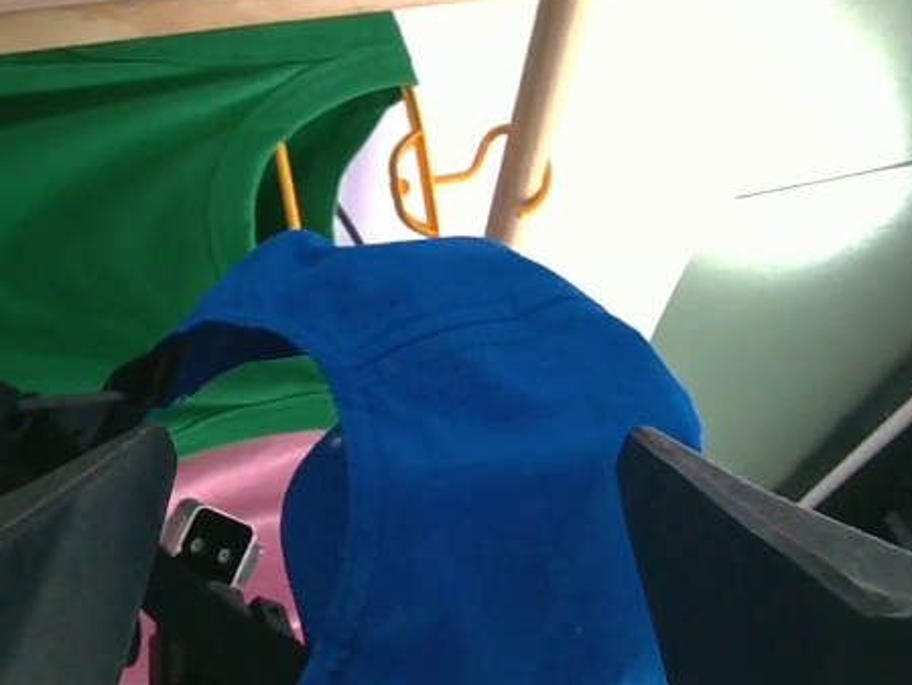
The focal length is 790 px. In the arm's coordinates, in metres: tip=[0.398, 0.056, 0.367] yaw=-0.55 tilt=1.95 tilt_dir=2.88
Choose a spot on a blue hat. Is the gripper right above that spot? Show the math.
Blue hat: at (520, 568)
Spot straight below the gripper: (391, 438)
Offset right in the image ≈ 0.021 m
Offset up in the image ≈ 0.021 m (measured parallel to the ground, though from here the point appears below the landing spot)
Image right, in the arm's axes = (cos(yaw), sin(yaw)) = (cos(-0.55), sin(-0.55)) = (0.853, -0.523)
Image up, in the arm's axes = (-sin(yaw), cos(yaw)) = (0.523, 0.853)
Move = offset right · image right + offset up · image up = 0.021 · (0.853, -0.523) + 0.021 · (0.523, 0.853) = (0.029, 0.007) m
Target = tip + move = (0.398, 0.056) + (0.029, 0.007) = (0.427, 0.063) m
Length of the move = √(0.029² + 0.007²) = 0.030 m
Lined up (within 0.02 m)? 0.030 ≥ 0.02, so no
